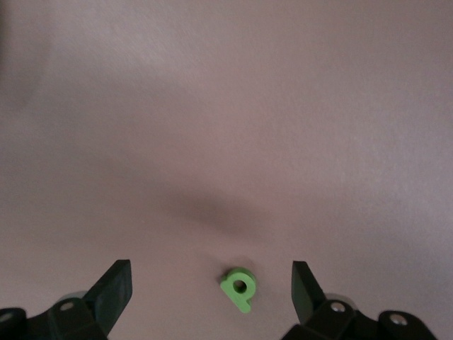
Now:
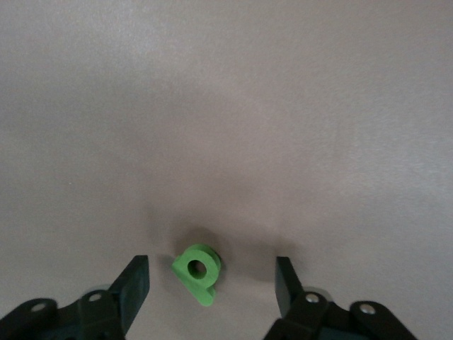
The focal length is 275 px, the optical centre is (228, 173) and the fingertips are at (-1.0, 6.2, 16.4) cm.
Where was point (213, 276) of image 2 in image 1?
[252, 291]
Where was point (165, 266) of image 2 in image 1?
[214, 284]
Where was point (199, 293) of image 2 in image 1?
[241, 304]
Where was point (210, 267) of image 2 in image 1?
[249, 284]
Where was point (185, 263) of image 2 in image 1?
[230, 282]
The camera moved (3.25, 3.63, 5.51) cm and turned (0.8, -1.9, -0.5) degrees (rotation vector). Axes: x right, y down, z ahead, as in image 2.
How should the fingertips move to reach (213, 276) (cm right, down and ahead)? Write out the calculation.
Match in image 1: (252, 291)
Lens distortion: small
With the camera's turn undone = (252, 291) rotated by (-0.8, 1.9, 0.5) degrees = (260, 296)
Disparity in x = 260 - 213 = 47 px
Pixels from centre = 260 - 228 = 32 px
Depth = (focal length · move right - pixels from centre · move ahead) / disparity = (275 · 3.25 - 32 · 5.51) / 47 = (893.75 - 176.32) / 47 = 717.43 / 47 = 15.3 cm
Right of the camera = (x - centre x) · depth / focal length = (213 - 228) · 15.3 / 275 = -0.8 cm
Down from the camera = (y - centre y) · depth / focal length = (276 - 173) · 15.3 / 275 = 5.7 cm
From the fingertips = (right, down, depth) - fingertips = (-0.8, 5.7, 15.3) - (-1.0, 6.2, 16.4) = (0.2, -0.5, -1.1) cm
Would the fingertips close on that exact spot? yes
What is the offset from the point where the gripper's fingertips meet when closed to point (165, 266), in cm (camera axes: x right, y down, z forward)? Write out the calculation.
Match in image 1: (214, 284)
Lens distortion: small
With the camera's turn undone = (214, 284) rotated by (-0.8, 1.9, 0.5) degrees = (222, 288)
Disparity in x = 222 - 165 = 57 px
Pixels from centre = 222 - 228 = -6 px
Depth = (focal length · move right - pixels from centre · move ahead) / disparity = (275 · 3.25 - (-6) · 5.51) / 57 = (893.75 - (-33.06)) / 57 = 926.81 / 57 = 16.3 cm
Right of the camera = (x - centre x) · depth / focal length = (165 - 228) · 16.3 / 275 = -3.7 cm
Down from the camera = (y - centre y) · depth / focal length = (266 - 173) · 16.3 / 275 = 5.5 cm
From the fingertips = (right, down, depth) - fingertips = (-3.7, 5.5, 16.3) - (-1.0, 6.2, 16.4) = (-2.7, -0.7, -0.1) cm
Would the fingertips close on that exact spot? maybe
